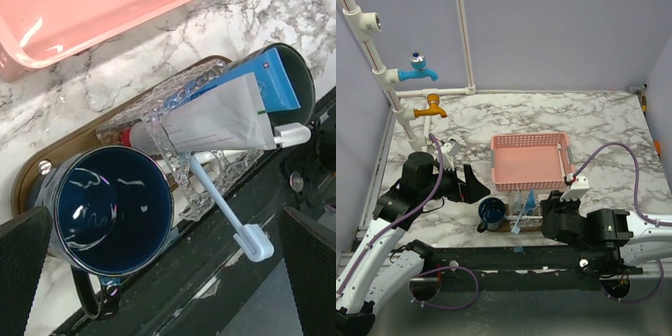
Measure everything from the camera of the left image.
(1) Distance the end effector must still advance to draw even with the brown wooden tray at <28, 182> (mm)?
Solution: The brown wooden tray at <28, 182>: 104 mm.
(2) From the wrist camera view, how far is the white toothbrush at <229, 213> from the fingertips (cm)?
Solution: Estimated at 15.8 cm.
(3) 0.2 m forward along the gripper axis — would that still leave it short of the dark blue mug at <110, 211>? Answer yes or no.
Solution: No
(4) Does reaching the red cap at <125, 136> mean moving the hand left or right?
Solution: Left, as far as I can tell.
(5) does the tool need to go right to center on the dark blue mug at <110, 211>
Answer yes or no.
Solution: No
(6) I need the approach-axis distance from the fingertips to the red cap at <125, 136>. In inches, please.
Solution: 5.8 in forward.
